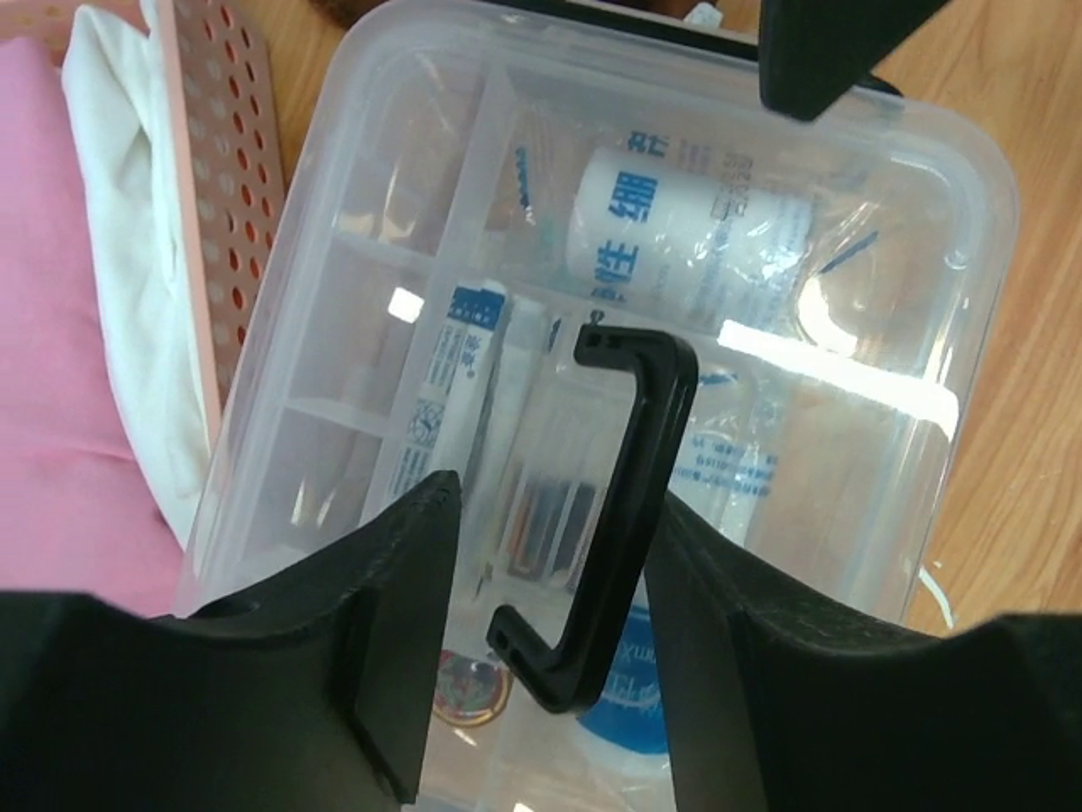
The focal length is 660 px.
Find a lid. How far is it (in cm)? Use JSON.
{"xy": [519, 178], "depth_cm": 16.1}
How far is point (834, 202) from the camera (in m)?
0.148
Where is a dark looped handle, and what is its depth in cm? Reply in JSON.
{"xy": [565, 675], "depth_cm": 12.3}
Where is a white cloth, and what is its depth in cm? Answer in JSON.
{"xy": [114, 75], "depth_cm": 22.2}
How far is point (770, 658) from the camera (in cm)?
6.1
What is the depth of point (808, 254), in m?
0.147
